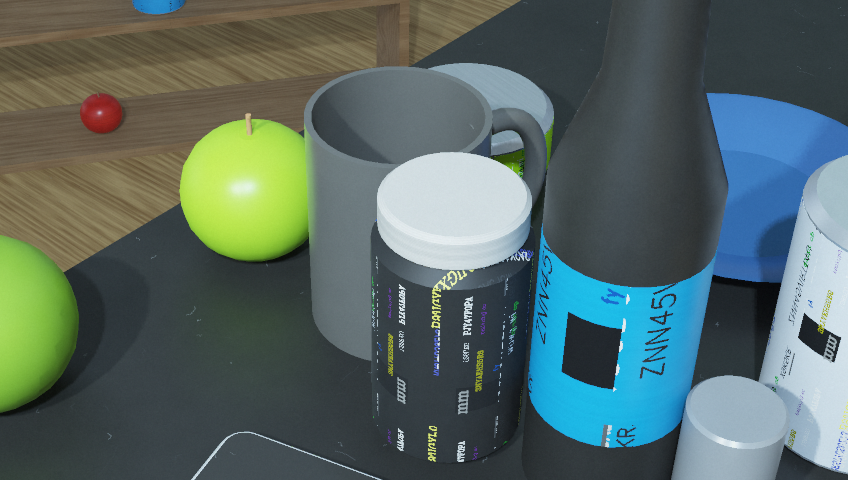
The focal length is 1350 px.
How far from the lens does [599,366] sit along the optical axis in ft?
1.518

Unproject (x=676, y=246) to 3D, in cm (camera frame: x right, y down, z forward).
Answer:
(8.1, 0.2, 43.1)

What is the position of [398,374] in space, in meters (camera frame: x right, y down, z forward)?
(-0.010, 0.050, 0.504)

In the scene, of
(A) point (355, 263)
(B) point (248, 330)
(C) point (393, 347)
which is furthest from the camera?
(B) point (248, 330)

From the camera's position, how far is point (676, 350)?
46.3 cm

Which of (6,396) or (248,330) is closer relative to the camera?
(6,396)

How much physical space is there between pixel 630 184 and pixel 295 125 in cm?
197.3

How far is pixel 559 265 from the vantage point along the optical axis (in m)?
0.451

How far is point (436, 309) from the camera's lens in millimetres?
476

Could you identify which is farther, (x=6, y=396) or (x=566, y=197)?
(x=6, y=396)

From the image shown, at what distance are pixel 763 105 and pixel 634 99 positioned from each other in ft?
1.065

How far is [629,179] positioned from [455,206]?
76mm

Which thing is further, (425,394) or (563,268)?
(425,394)

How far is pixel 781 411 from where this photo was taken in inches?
18.87

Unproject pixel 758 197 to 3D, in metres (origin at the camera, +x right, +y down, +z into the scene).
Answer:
(0.166, -0.021, 0.670)

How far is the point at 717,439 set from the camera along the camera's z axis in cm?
46.9

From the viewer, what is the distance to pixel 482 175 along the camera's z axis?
490 millimetres

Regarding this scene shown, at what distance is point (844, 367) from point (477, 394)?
13.6cm

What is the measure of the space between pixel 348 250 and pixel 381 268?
0.212 ft

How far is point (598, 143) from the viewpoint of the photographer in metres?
0.423

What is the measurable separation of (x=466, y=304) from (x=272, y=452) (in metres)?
0.107

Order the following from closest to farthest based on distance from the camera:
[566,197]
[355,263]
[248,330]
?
[566,197]
[355,263]
[248,330]

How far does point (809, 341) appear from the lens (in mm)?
504
